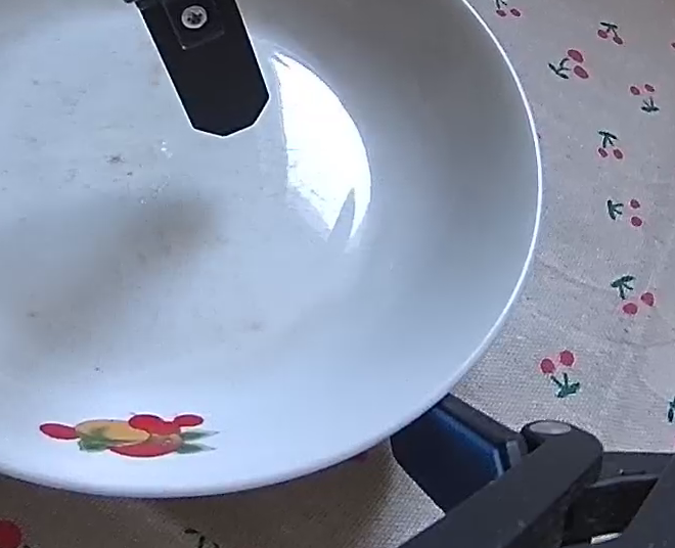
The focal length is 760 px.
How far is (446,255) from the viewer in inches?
6.20

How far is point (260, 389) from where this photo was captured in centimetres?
14.5

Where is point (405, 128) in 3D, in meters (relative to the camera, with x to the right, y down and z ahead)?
(0.017, -0.034, 0.181)

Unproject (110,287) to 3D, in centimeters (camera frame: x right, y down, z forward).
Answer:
(-4.7, 0.3, 15.4)

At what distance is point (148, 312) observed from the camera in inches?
6.04

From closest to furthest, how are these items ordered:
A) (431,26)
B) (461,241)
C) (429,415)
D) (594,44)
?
1. (429,415)
2. (461,241)
3. (431,26)
4. (594,44)

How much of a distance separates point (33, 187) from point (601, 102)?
18.1 centimetres

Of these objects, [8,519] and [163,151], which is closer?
[8,519]

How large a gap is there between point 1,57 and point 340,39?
8.7 centimetres

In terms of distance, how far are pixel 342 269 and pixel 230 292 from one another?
2.5 centimetres

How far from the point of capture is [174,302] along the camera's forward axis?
156 mm

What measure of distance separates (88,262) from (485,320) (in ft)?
0.271

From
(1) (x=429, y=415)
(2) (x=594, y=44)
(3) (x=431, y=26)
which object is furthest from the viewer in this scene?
(2) (x=594, y=44)

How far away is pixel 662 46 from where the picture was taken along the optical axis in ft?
0.869

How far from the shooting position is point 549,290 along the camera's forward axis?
19.8cm

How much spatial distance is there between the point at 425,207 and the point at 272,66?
0.193ft

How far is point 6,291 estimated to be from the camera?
147 millimetres

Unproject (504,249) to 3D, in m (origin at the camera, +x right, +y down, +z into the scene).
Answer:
(0.033, -0.004, 0.147)

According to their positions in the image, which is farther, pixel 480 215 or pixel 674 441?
pixel 674 441

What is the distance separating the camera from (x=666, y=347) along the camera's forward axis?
0.197m

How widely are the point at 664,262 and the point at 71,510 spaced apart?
6.77 inches

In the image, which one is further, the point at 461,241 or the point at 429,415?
the point at 461,241

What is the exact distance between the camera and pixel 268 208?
172 millimetres
